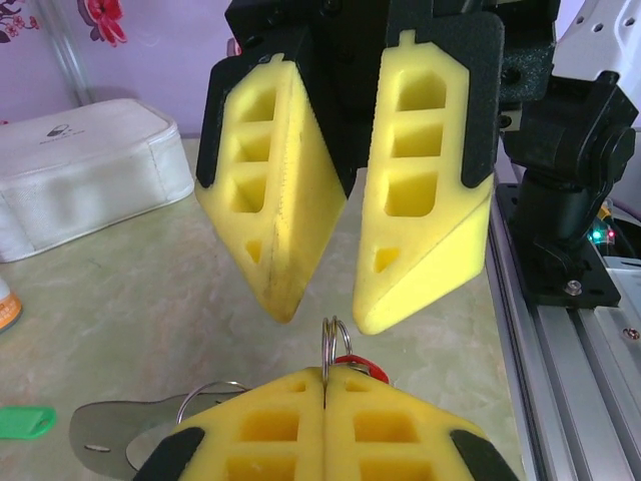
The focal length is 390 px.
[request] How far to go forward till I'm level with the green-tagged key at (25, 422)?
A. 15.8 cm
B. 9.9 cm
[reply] B. 9.9 cm
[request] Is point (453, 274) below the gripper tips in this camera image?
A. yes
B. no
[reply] B. no
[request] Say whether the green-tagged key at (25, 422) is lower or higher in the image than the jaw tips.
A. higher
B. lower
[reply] B. lower
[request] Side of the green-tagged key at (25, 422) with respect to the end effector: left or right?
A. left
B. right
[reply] A. left
